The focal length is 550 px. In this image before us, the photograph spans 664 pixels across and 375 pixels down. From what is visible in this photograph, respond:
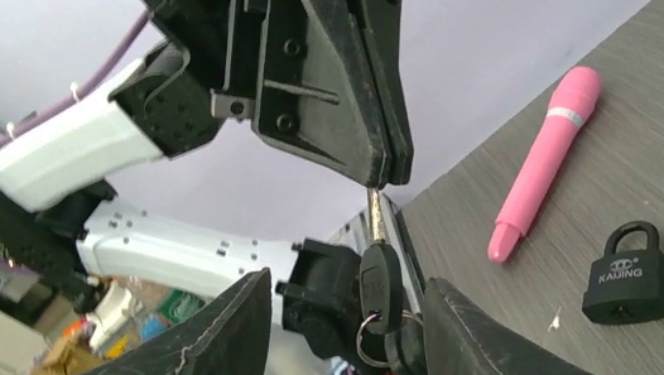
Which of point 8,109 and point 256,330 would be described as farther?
point 8,109

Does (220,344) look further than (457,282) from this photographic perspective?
No

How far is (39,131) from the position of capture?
0.42 m

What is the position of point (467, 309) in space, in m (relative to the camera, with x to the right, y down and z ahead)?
(0.028, 0.025, 0.108)

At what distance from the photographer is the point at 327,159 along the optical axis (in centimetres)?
19.8

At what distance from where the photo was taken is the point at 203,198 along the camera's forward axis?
0.81 m

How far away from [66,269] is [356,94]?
0.42m

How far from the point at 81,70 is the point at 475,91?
52.0cm

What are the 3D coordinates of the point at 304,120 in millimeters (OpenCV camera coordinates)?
(-11, -26, 220)

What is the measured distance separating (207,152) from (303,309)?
0.38m

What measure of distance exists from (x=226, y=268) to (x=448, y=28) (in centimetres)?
43.9

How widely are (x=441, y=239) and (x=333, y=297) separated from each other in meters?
0.21

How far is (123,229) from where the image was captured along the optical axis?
0.50 meters

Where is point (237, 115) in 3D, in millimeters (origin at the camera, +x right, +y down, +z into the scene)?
(-39, -30, 234)

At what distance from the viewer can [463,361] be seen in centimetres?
8.6

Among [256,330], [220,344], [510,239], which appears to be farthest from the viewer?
[510,239]

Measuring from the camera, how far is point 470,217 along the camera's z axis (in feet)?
2.04

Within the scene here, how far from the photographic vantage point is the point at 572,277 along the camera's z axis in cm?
45.2

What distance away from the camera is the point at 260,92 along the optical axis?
22.1 centimetres

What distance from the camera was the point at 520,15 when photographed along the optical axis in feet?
2.35

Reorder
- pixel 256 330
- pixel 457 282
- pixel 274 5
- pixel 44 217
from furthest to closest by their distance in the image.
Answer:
pixel 457 282, pixel 44 217, pixel 274 5, pixel 256 330

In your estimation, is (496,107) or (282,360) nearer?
(282,360)

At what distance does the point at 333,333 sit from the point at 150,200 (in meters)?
0.44
